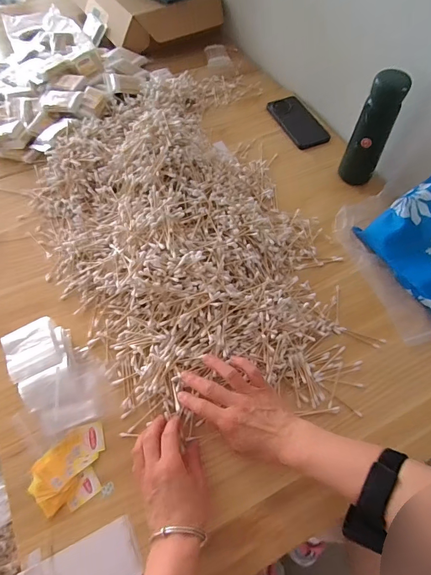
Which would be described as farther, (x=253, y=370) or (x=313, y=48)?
(x=313, y=48)

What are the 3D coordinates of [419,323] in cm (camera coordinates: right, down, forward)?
(29.2, 5.2, 50.9)

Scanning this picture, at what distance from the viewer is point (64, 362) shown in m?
0.47

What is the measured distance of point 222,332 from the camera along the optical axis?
483mm

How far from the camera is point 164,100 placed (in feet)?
2.36

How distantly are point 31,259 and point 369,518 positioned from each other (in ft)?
1.94

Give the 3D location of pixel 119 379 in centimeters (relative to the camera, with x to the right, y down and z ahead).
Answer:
(-13.2, 12.7, 49.1)

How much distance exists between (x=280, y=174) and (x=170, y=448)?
1.728 ft

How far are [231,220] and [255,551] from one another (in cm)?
42.2

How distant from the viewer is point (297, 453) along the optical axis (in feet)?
1.23

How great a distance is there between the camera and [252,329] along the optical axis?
49.6 centimetres

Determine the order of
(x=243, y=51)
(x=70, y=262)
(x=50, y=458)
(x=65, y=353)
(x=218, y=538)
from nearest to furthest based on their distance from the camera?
(x=218, y=538)
(x=50, y=458)
(x=65, y=353)
(x=70, y=262)
(x=243, y=51)

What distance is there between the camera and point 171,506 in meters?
0.37

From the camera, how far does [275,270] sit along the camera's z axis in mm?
549

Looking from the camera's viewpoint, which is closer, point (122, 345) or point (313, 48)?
point (122, 345)

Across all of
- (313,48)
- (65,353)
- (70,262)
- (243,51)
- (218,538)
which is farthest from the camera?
(243,51)

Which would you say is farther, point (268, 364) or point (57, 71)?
point (57, 71)

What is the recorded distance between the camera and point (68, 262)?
0.57 m

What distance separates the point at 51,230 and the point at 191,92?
1.380 feet

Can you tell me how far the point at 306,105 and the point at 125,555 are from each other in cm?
82.8

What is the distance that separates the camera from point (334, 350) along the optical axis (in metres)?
0.51

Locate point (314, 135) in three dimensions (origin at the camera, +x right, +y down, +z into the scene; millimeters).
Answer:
(198, -304, 714)

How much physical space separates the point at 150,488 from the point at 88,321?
10.21 inches
